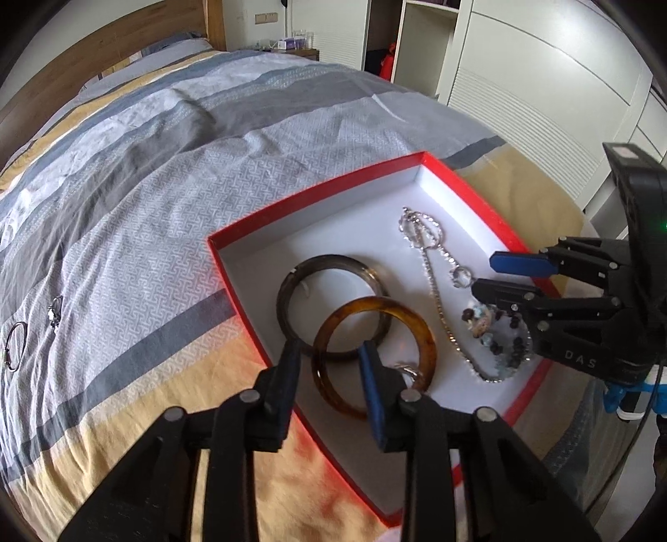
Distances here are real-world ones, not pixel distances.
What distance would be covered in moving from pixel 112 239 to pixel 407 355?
29.1 cm

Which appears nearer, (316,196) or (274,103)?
(316,196)

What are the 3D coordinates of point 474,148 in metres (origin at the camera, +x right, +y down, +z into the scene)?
(0.199, -0.184, 0.279)

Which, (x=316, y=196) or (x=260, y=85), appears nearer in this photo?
(x=316, y=196)

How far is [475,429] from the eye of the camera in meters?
0.061

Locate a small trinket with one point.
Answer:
[54, 313]

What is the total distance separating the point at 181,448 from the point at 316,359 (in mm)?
97

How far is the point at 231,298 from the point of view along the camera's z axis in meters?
0.135

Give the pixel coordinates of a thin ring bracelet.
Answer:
[15,346]

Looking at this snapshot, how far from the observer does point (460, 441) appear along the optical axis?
64 mm

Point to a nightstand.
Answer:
(300, 52)

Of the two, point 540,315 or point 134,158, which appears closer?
point 540,315

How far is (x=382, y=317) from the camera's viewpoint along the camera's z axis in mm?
166

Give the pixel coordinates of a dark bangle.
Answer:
[288,284]

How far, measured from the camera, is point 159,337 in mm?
150

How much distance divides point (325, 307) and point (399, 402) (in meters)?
0.102

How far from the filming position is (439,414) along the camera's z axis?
2.63 inches

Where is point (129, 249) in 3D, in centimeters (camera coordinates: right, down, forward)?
(-18.8, -2.9, 18.4)

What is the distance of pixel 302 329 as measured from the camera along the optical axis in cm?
16.4

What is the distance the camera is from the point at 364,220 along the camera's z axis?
0.208 metres

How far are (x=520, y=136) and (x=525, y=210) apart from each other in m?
0.848

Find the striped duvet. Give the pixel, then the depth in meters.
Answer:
[208,146], 0.244 meters

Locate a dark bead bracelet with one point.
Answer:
(495, 333)
